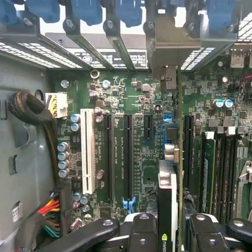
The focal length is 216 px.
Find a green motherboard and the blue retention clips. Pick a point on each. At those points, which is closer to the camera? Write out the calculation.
Green motherboard: pixel (131, 109), depth: about 22.1 cm
Blue retention clips: pixel (87, 11), depth: about 9.6 cm
Compare the depths: 9.6 < 22.1
Answer: blue retention clips
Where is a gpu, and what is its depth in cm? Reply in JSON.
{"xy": [168, 188], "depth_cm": 12.3}
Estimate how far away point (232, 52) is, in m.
0.201
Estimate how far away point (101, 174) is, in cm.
21.9
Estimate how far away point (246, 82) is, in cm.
21.7
